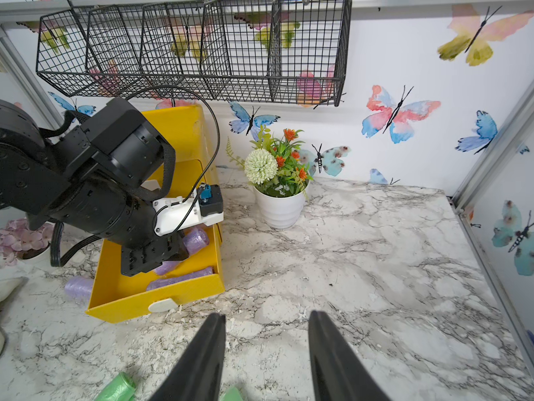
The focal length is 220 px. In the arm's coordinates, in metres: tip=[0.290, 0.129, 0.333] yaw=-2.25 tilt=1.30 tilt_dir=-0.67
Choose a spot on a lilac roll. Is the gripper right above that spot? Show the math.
Lilac roll: at (195, 240)
Going straight down, the gripper lands: below the image
Error right in the image ≈ -0.103 m
Error up in the image ≈ 0.165 m
Image right, in the arm's axes = (cos(yaw), sin(yaw)) = (cos(-2.25), sin(-2.25)) = (-0.628, -0.778)
Image up, in the arm's axes = (-sin(yaw), cos(yaw)) = (0.778, -0.628)
Move = error right × image right + error up × image up = -0.103 × (-0.628, -0.778) + 0.165 × (0.778, -0.628) = (0.193, -0.023) m
Target = tip + move = (0.290, 0.129) + (0.193, -0.023) = (0.483, 0.106) m
Distance to move = √(0.193² + (-0.023)²) = 0.194 m
Lined up (within 0.02 m)? 0.194 ≥ 0.02, so no
